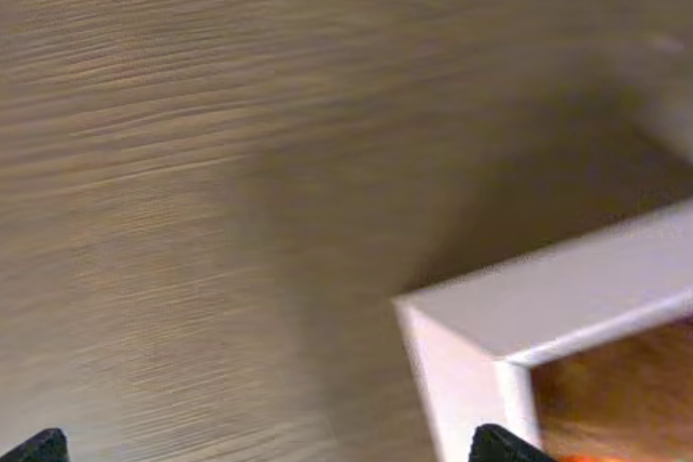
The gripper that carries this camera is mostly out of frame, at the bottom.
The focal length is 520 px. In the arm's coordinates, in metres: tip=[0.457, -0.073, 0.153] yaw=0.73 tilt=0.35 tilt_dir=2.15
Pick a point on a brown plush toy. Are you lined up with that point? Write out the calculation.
Brown plush toy: pixel (663, 397)
Going straight down, the gripper lands at: (255, 301)
Gap right in the picture ≈ 0.163 m
Gap up in the picture ≈ -0.028 m
Picture right, in the arm's axes = (cos(yaw), sin(yaw)) = (cos(0.73), sin(0.73)) = (0.745, 0.667)
Picture up, in the arm's axes = (-sin(yaw), cos(yaw)) = (-0.667, 0.745)
Move = gap right * picture right + gap up * picture up = 0.163 * (0.745, 0.667) + (-0.028) * (-0.667, 0.745) = (0.140, 0.088) m
Target = tip + move = (0.457, -0.073) + (0.140, 0.088) = (0.597, 0.015) m
Length of the move = sqrt(0.140^2 + 0.088^2) = 0.165 m
Lined up (within 0.02 m)? 0.165 >= 0.02, so no
